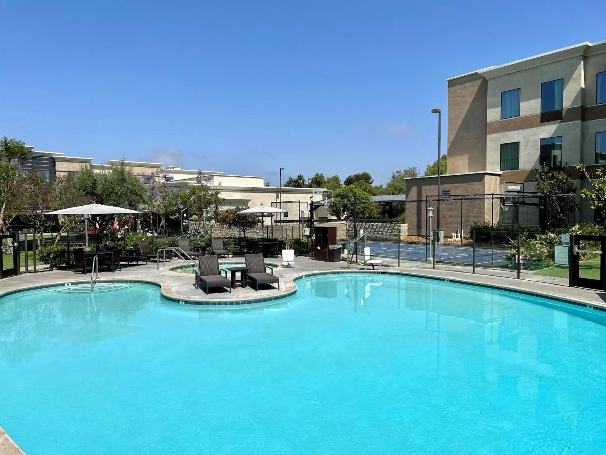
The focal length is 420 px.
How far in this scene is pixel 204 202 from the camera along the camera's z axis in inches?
1116

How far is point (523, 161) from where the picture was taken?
1117 inches

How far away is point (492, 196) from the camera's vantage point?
1024 inches

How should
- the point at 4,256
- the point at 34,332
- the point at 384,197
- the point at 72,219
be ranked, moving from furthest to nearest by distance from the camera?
the point at 384,197
the point at 72,219
the point at 4,256
the point at 34,332

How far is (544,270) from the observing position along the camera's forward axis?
1528 cm

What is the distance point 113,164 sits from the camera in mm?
35594

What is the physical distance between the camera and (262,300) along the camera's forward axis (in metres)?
11.4

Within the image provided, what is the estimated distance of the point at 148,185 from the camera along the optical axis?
38.2 meters

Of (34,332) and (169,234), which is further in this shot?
(169,234)

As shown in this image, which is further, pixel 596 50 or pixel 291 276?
pixel 596 50

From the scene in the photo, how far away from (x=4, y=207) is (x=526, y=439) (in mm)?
23040

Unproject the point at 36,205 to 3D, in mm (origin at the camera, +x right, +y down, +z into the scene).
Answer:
(-14248, -1184, 22312)

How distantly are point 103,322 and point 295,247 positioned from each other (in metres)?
12.1

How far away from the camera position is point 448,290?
43.4 feet

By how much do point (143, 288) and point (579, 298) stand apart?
12707 millimetres

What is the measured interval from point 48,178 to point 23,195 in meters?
13.0

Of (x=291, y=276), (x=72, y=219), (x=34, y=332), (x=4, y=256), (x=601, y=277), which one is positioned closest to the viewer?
(x=34, y=332)

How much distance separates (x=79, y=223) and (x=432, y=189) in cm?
2399

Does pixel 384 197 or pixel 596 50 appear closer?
pixel 596 50

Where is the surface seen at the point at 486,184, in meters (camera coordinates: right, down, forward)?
(12.44, -2.90, 28.19)

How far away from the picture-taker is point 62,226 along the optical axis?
2759 cm

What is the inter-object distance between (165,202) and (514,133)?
24888mm

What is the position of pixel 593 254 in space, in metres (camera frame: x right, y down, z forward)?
(11.28, 1.06, 16.19)
